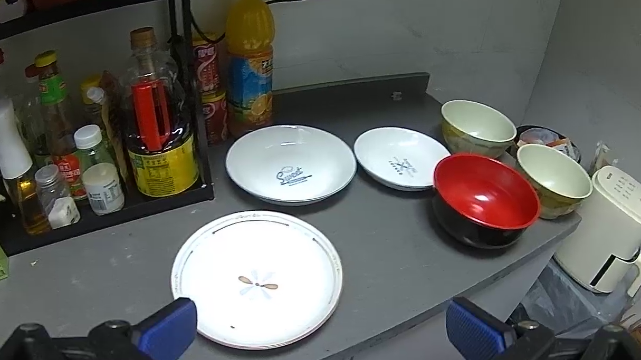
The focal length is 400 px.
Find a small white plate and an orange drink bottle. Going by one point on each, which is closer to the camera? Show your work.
Small white plate: pixel (401, 158), depth: about 67.1 cm
Orange drink bottle: pixel (249, 62), depth: about 58.1 cm
Depths: 58.1 < 67.1
Answer: orange drink bottle
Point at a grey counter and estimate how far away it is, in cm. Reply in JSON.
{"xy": [380, 257], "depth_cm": 51.0}
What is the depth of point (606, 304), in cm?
75.1
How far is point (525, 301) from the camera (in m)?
0.873
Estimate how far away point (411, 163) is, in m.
0.663
